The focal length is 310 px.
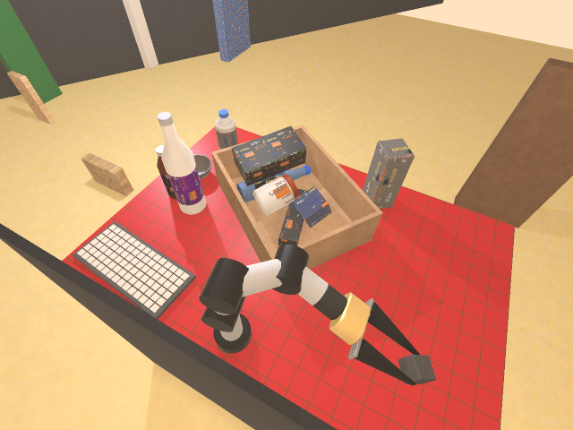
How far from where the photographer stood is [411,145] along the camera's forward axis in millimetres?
2517

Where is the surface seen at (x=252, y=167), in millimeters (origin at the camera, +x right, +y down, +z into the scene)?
(-88, -123, 808)

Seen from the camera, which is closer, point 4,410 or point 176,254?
point 176,254

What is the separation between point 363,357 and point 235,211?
51.5cm

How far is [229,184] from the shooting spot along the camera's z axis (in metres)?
0.81

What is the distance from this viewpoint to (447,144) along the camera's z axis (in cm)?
253.5

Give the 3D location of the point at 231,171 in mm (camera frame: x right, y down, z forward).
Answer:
(-171, -135, 956)

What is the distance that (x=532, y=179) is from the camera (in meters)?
1.75

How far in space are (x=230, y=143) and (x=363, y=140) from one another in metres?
1.76

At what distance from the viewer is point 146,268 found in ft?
2.50

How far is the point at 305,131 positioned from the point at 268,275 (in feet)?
1.93

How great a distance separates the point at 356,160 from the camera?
238.5 centimetres

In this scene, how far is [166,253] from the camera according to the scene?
81.0cm

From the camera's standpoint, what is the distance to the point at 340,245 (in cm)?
77.7

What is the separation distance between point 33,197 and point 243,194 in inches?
78.20

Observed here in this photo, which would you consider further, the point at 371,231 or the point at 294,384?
the point at 371,231

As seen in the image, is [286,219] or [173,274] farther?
[286,219]
